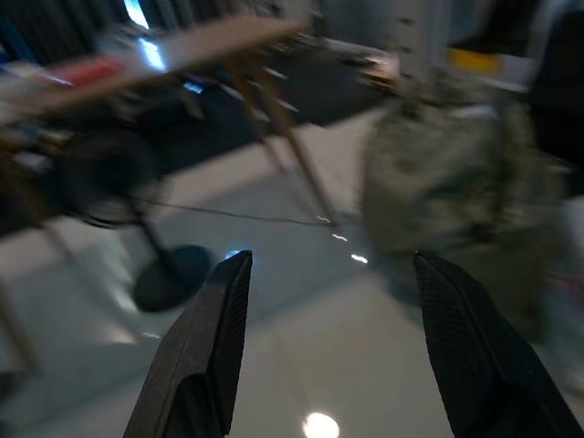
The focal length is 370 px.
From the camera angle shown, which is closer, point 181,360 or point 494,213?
point 181,360

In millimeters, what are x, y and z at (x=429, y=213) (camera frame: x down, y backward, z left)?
(4, -912, -338)

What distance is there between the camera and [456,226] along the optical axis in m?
0.872

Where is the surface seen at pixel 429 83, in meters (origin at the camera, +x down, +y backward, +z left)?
(-0.374, -1.076, -0.399)

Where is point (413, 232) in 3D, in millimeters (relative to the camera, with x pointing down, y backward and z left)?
(50, -937, -308)

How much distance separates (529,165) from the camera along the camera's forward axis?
34.53 inches

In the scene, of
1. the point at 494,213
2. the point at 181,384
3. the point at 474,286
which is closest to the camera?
the point at 181,384

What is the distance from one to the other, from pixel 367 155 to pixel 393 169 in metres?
0.110

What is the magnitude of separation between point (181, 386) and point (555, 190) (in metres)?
1.027

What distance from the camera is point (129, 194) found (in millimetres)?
1209

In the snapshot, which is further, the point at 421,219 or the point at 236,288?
the point at 421,219

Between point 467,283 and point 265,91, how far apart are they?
1162 mm

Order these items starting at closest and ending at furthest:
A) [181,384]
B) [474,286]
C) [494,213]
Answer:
[181,384]
[474,286]
[494,213]

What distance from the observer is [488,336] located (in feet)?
0.248

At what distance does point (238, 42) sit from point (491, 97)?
0.676 m

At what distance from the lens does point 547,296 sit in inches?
35.72

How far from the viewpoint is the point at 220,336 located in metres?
0.077

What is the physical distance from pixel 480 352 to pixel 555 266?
1023 millimetres

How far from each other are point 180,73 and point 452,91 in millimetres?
725

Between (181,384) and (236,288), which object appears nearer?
(181,384)

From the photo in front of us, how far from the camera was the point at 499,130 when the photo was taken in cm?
91.0

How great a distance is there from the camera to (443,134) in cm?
94.4

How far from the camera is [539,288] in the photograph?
0.916m
